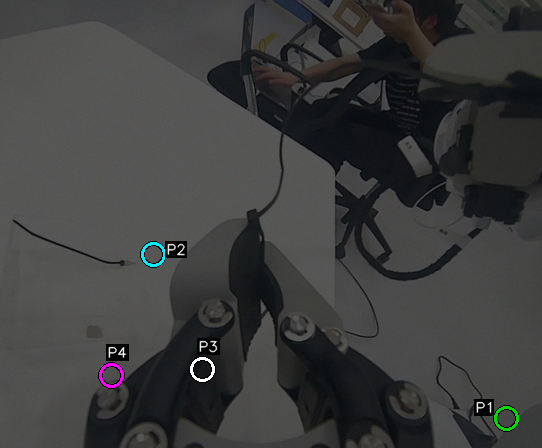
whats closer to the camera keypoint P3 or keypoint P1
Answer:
Keypoint P3
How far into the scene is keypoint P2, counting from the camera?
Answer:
32.0cm
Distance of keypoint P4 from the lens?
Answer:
22.3cm
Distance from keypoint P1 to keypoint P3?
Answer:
205.8cm
